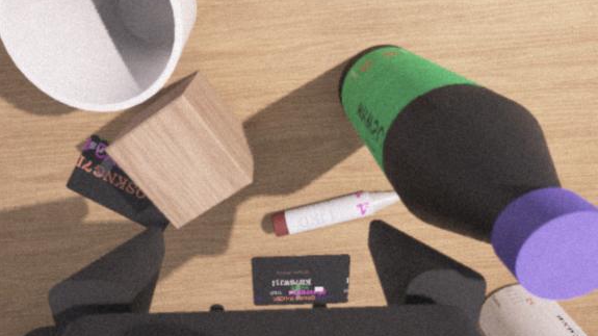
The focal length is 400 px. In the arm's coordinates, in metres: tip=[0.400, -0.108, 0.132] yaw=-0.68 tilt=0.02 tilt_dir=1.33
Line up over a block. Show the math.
Block: at (186, 151)
Going straight down, the gripper lands at: (265, 137)
Offset right in the image ≈ -0.046 m
Offset up in the image ≈ 0.020 m (measured in the arm's xy plane; from this camera angle, the point appears below the landing spot)
Image right, in the arm's axes = (cos(yaw), sin(yaw)) = (cos(-0.68), sin(-0.68)) = (0.778, -0.629)
Image up, in the arm's axes = (-sin(yaw), cos(yaw)) = (0.629, 0.778)
Move = offset right * image right + offset up * image up = -0.046 * (0.778, -0.629) + 0.020 * (0.629, 0.778) = (-0.023, 0.044) m
Goal = tip + move = (0.400, -0.108) + (-0.023, 0.044) = (0.377, -0.064) m
Distance to move = sqrt((-0.023)^2 + 0.044^2) = 0.050 m
Lined up before the move (within 0.02 m)? 0.050 >= 0.02, so no
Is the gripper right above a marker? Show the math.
Marker: at (331, 211)
Going straight down, the gripper lands at: (265, 137)
Offset right in the image ≈ 0.049 m
Offset up in the image ≈ -0.056 m
Image right, in the arm's axes = (cos(yaw), sin(yaw)) = (cos(-0.68), sin(-0.68)) = (0.778, -0.629)
Image up, in the arm's axes = (-sin(yaw), cos(yaw)) = (0.629, 0.778)
Move = offset right * image right + offset up * image up = 0.049 * (0.778, -0.629) + (-0.056) * (0.629, 0.778) = (0.003, -0.074) m
Goal = tip + move = (0.400, -0.108) + (0.003, -0.074) = (0.403, -0.182) m
Distance to move = sqrt(0.003^2 + (-0.074)^2) = 0.074 m
Lined up (within 0.02 m)? 0.074 >= 0.02, so no
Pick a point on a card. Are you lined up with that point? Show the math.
Card: at (112, 186)
Going straight down, the gripper lands at: (265, 137)
Offset right in the image ≈ -0.123 m
Offset up in the image ≈ -0.039 m
Image right, in the arm's axes = (cos(yaw), sin(yaw)) = (cos(-0.68), sin(-0.68)) = (0.778, -0.629)
Image up, in the arm's axes = (-sin(yaw), cos(yaw)) = (0.629, 0.778)
Move = offset right * image right + offset up * image up = -0.123 * (0.778, -0.629) + (-0.039) * (0.629, 0.778) = (-0.120, 0.047) m
Goal = tip + move = (0.400, -0.108) + (-0.120, 0.047) = (0.280, -0.061) m
Distance to move = sqrt((-0.120)^2 + 0.047^2) = 0.129 m
Lined up (within 0.02 m)? 0.129 >= 0.02, so no
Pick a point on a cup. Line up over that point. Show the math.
Cup: at (92, 13)
Going straight down, the gripper lands at: (265, 137)
Offset right in the image ≈ -0.099 m
Offset up in the image ≈ 0.095 m
Image right, in the arm's axes = (cos(yaw), sin(yaw)) = (cos(-0.68), sin(-0.68)) = (0.778, -0.629)
Image up, in the arm's axes = (-sin(yaw), cos(yaw)) = (0.629, 0.778)
Move = offset right * image right + offset up * image up = -0.099 * (0.778, -0.629) + 0.095 * (0.629, 0.778) = (-0.017, 0.136) m
Goal = tip + move = (0.400, -0.108) + (-0.017, 0.136) = (0.383, 0.028) m
Distance to move = sqrt((-0.017)^2 + 0.136^2) = 0.137 m
Lined up before the move (within 0.02 m)? 0.137 >= 0.02, so no
